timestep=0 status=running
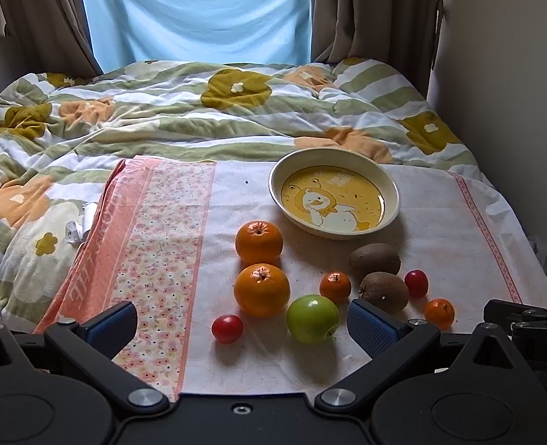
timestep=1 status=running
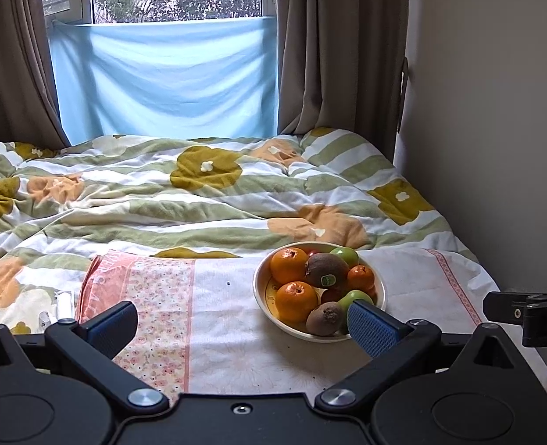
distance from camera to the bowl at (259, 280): 477 mm.
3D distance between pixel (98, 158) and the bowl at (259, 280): 1105 mm.
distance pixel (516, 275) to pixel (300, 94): 1137 mm.
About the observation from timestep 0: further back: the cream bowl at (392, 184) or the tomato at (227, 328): The cream bowl.
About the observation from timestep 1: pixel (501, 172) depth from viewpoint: 909 mm.
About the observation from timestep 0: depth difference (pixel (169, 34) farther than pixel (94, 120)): 423 mm.
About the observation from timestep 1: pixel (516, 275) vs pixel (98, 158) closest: Pixel (516, 275).
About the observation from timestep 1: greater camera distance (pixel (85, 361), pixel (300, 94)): Pixel (300, 94).
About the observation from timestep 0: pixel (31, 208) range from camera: 720 mm.
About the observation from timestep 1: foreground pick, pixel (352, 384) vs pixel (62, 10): Pixel (352, 384).
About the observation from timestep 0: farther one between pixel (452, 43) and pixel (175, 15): Pixel (175, 15).
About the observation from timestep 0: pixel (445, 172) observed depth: 574 mm.
